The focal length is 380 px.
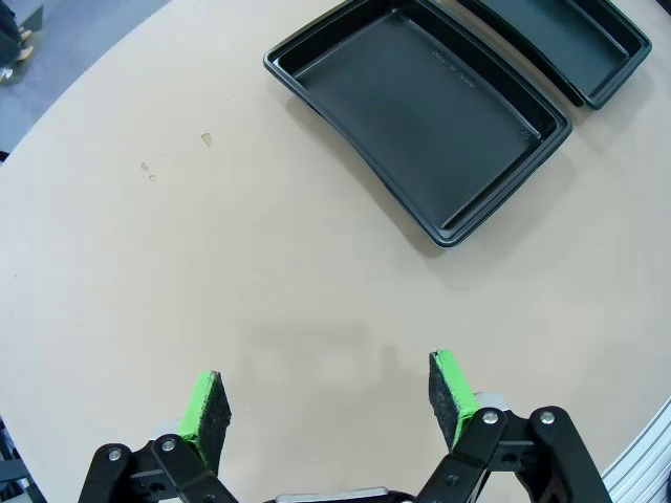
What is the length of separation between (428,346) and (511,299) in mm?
67

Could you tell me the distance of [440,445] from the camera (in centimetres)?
23.1

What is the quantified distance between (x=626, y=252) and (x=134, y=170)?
1.332 feet

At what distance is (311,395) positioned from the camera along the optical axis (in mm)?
244

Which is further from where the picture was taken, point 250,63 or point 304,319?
point 250,63

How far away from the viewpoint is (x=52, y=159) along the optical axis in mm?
298

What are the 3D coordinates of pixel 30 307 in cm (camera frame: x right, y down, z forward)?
(-28.9, 4.9, 27.7)

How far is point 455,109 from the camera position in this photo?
0.263 m

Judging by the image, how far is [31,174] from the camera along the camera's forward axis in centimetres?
29.9

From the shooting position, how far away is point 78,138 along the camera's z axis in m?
0.297

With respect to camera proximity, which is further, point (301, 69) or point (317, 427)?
point (301, 69)

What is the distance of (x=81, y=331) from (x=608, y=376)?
1.395 feet

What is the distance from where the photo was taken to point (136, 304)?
26.6 centimetres

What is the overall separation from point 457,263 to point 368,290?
64 mm

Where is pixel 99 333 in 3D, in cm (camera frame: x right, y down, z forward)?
(-19.3, 6.3, 26.5)

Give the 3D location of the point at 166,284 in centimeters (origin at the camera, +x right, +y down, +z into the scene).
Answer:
(-12.6, 2.1, 26.6)

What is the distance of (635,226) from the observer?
238 mm

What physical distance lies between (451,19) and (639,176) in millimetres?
205

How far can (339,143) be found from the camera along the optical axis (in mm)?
270

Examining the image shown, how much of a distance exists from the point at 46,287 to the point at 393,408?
1.034 feet
